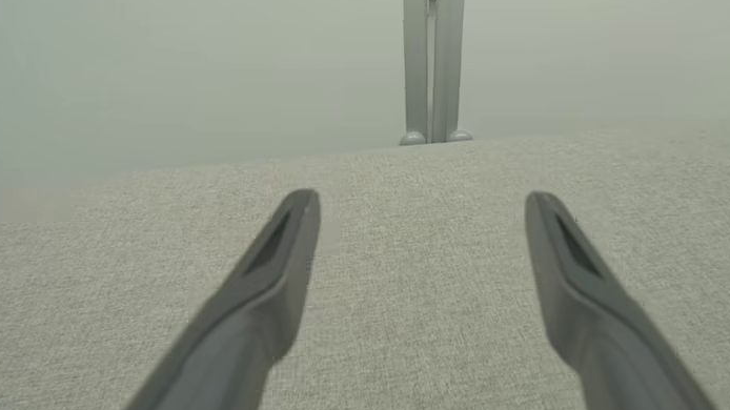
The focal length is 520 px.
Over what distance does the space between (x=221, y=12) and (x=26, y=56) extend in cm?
24.4

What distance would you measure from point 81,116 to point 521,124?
61.3cm

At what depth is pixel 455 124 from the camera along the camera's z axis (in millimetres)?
753

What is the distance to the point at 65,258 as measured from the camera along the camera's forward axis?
12.73 inches

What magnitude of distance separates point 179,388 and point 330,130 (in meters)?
0.694

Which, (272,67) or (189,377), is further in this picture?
(272,67)

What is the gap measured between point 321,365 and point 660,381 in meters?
0.186

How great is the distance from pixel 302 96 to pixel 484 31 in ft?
0.868

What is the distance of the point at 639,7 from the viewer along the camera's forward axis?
0.680 metres

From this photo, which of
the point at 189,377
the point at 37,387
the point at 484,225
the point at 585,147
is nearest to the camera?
the point at 189,377

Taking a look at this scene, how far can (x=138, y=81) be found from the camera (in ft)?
2.233

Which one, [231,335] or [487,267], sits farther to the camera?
[487,267]

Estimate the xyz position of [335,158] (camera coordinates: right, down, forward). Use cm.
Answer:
(-2.4, -3.9, 42.2)

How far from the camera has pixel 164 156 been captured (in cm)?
74.1

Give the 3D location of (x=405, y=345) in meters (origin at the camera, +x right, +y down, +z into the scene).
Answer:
(0.019, 0.065, 0.243)

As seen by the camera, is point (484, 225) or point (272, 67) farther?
point (272, 67)

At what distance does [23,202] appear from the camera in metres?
0.395

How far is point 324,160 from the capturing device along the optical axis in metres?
0.419

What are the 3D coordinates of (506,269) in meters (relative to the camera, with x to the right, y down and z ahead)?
(0.078, 0.035, 0.280)

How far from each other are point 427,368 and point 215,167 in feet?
0.859

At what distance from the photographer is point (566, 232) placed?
9.8cm

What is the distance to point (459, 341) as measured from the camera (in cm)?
24.2

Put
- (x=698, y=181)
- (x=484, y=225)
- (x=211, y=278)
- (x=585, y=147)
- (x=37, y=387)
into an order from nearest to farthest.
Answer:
(x=37, y=387)
(x=211, y=278)
(x=484, y=225)
(x=698, y=181)
(x=585, y=147)
